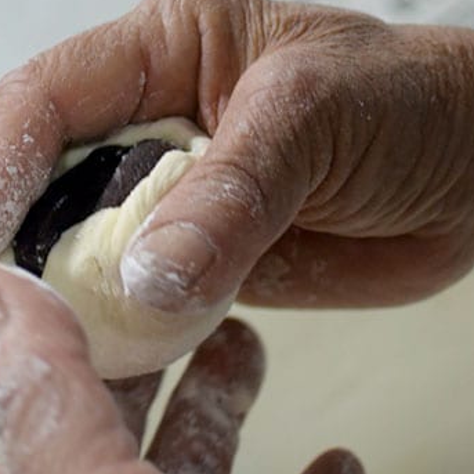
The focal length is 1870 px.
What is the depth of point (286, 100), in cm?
43.4
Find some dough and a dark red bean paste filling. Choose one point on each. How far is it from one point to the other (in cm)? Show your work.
Dough: at (102, 253), depth ≈ 42.0 cm
Dark red bean paste filling: at (82, 196), depth ≈ 43.8 cm
Gap in the image plane ≈ 1.4 cm
Depth gap = 43.8 - 42.0 = 1.8 cm
Distance = √(gap in the image plane² + depth gap²) = √(1.4² + 1.8²) = 2.3 cm
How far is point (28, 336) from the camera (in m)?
0.372
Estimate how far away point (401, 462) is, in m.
0.556
